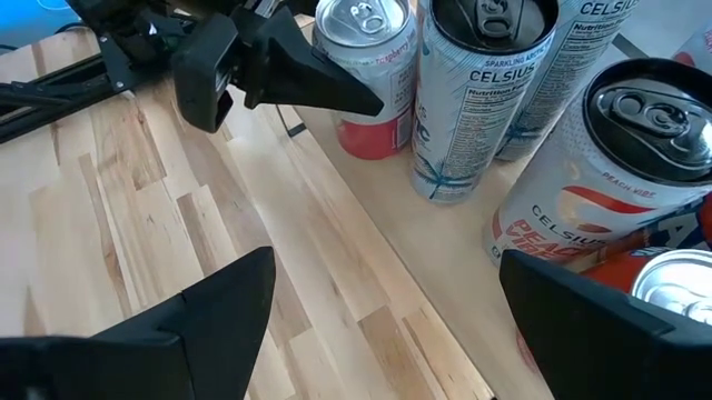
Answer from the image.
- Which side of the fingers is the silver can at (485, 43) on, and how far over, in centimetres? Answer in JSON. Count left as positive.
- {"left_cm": -4.0}
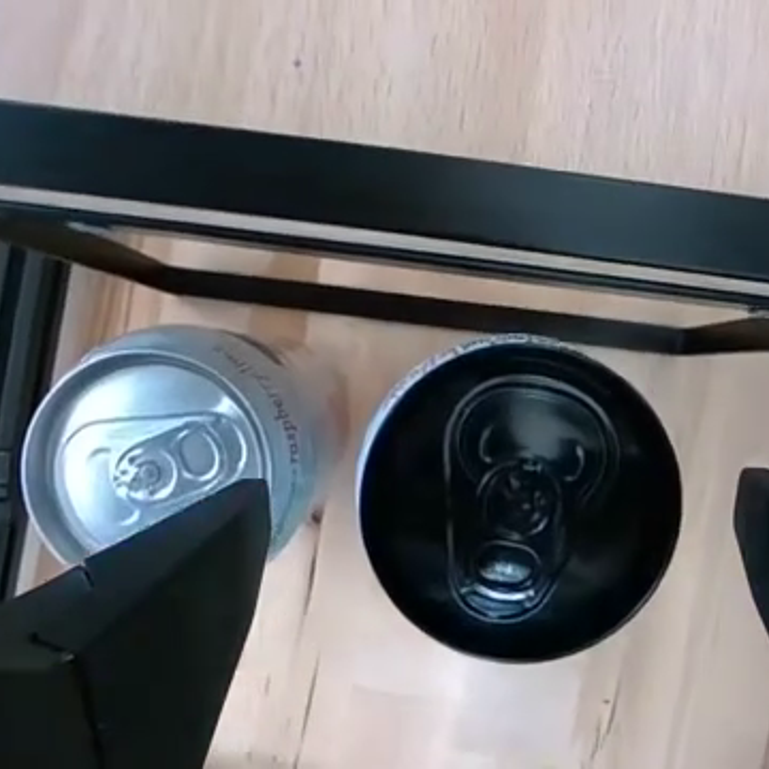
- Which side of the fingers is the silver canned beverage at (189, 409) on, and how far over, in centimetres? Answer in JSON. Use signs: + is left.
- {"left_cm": 6.0}
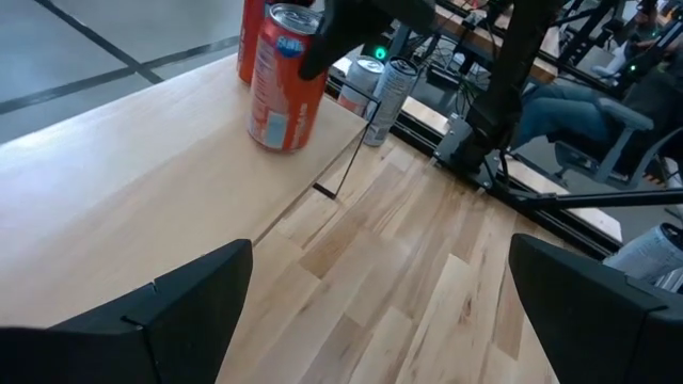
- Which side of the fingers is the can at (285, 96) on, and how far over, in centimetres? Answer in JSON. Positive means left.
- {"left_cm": 6.1}
